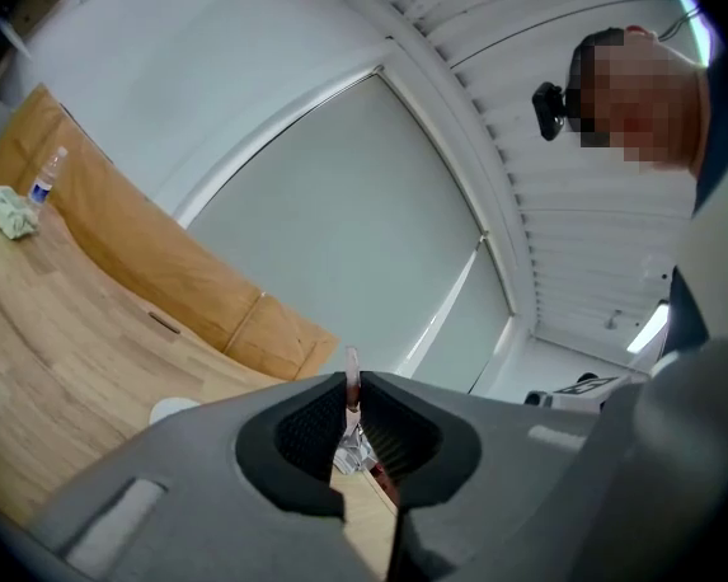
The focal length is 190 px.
Estimate how far from the lens pixel [424, 191] is.
[1] 129 cm [2] 70 cm
1
Depth of pixel [205, 320] from the viewer?
[1] 109 cm [2] 56 cm
2
Less than 4.5 cm from the camera: is that where pixel [372, 392] is?
[1] Yes [2] No
2
Compute the depth of pixel [423, 144] in camera coordinates.
[1] 121 cm [2] 85 cm
1
depth from camera for pixel [384, 167]
[1] 107 cm [2] 200 cm [3] 372 cm [4] 692 cm
1
